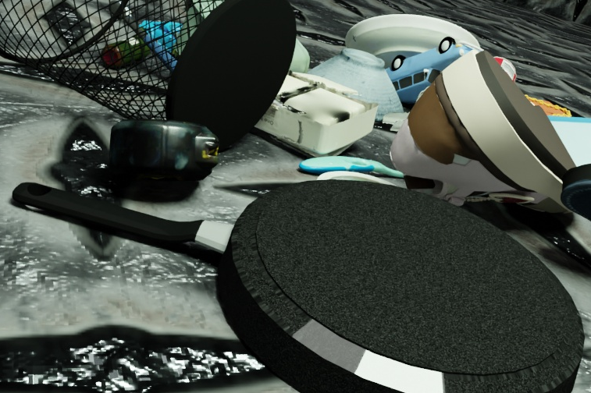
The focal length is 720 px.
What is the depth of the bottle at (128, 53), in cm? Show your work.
Edge pixels: (101, 62), (148, 46)
Actual span ≈ 5.2 cm
Span in the image = √((148 − 101)² + (62 − 46)²) = 50 px
Distance from the camera = focal length × actual span ÷ span in the image = 720 × 5.2 ÷ 50 = 74.9 cm
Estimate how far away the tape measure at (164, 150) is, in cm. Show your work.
Edge pixels: (109, 146), (218, 153)
Actual span ≈ 7.5 cm
Span in the image = √((218 − 109)² + (153 − 146)²) = 109 px
Distance from the camera = focal length × actual span ÷ span in the image = 720 × 7.5 ÷ 109 = 49.5 cm
